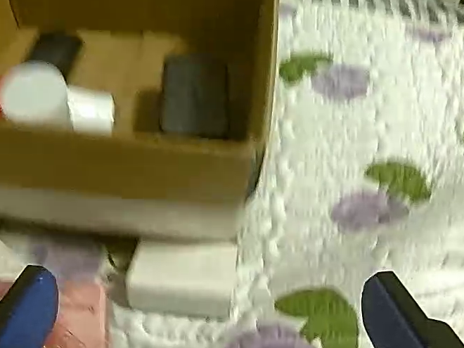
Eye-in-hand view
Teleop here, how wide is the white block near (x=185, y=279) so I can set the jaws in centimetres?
3.7cm
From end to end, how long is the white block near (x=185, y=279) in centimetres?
5.3cm
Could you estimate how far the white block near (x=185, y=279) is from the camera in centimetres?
20.7cm
